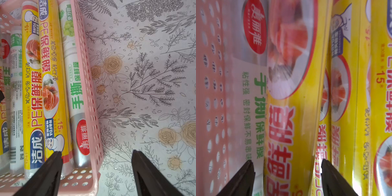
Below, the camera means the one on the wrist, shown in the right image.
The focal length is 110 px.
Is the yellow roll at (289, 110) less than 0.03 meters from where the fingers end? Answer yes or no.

no

